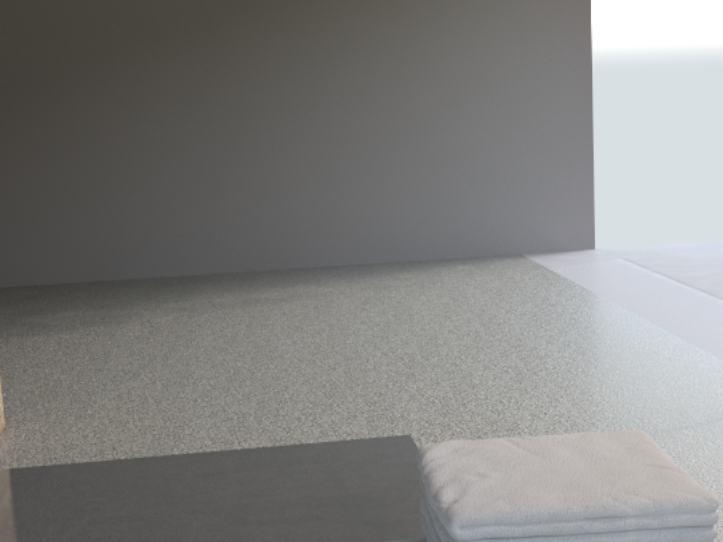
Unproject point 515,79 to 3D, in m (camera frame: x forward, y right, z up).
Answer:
(7.35, 0.96, 1.19)

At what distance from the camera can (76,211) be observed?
7138 mm

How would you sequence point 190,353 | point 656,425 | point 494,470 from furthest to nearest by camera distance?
point 190,353 > point 656,425 > point 494,470

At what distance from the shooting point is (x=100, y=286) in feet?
23.0

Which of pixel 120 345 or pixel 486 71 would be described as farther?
pixel 486 71

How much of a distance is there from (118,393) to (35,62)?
317 cm

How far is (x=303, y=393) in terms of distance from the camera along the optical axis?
4.35 meters

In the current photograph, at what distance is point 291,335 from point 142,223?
2167 mm

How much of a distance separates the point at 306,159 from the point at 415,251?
0.90 metres

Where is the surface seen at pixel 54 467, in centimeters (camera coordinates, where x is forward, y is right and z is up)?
(361, -93, -60)

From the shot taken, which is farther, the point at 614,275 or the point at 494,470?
the point at 614,275

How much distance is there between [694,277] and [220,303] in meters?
2.56

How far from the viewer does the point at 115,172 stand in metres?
7.13

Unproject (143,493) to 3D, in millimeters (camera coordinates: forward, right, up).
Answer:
(3344, -613, -625)

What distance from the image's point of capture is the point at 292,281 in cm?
688

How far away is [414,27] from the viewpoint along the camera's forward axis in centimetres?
722

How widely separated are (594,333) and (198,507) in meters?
2.43

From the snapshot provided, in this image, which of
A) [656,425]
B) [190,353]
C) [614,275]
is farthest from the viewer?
[614,275]

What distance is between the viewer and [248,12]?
23.3 feet

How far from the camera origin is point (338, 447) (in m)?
3.67

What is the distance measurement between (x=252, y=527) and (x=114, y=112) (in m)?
4.51

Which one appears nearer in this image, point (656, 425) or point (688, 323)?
point (656, 425)

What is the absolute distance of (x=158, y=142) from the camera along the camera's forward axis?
281 inches
